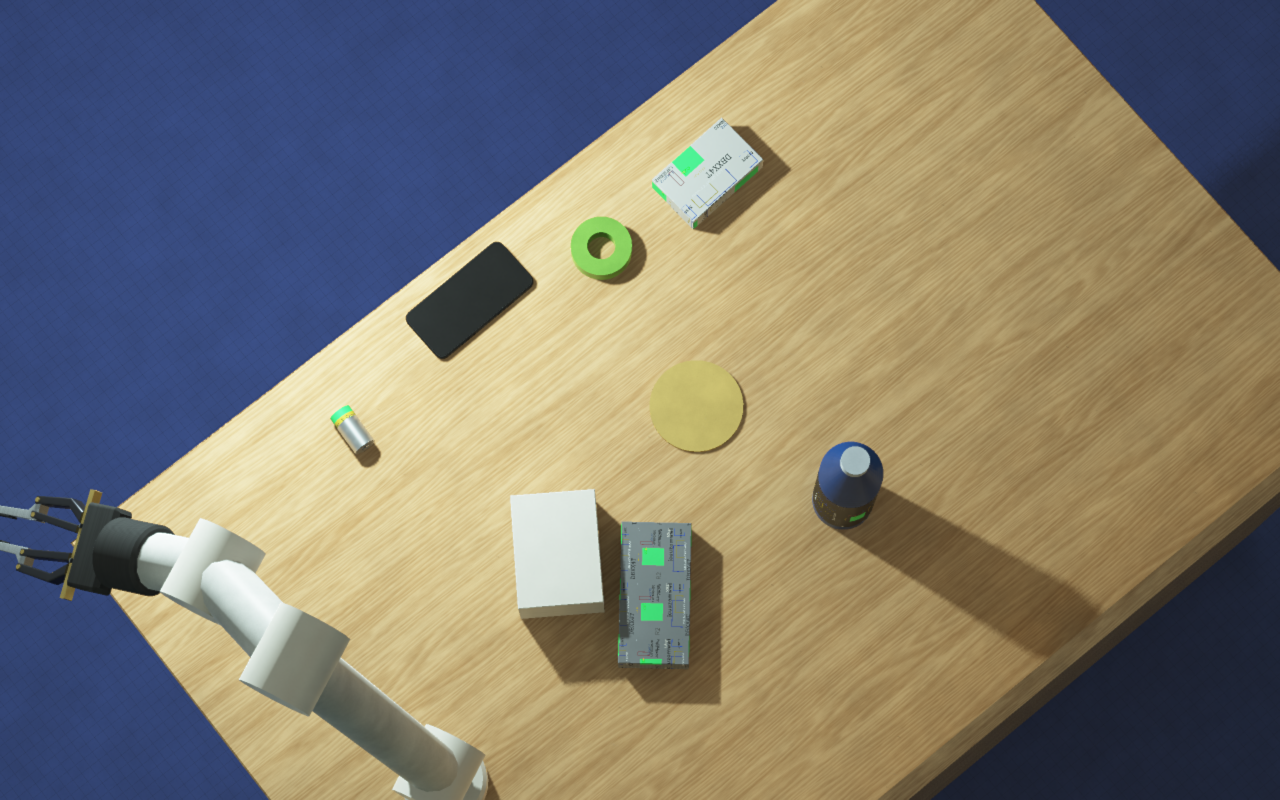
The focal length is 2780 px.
depth of the coaster seen at 696,406: 3.10 m
true distance the point at 271,684 to the coaster seen at 696,406: 0.83 m
measured distance the bottle seen at 847,485 to the box seen at 557,554: 0.33 m
estimated depth of the box seen at 557,554: 3.00 m
measured depth of the point at 540,171: 4.02 m
camera-to-point at 271,684 distance: 2.41 m
lens-to-bottle seen at 847,485 distance: 2.91 m
the point at 509,269 camera depth: 3.13 m
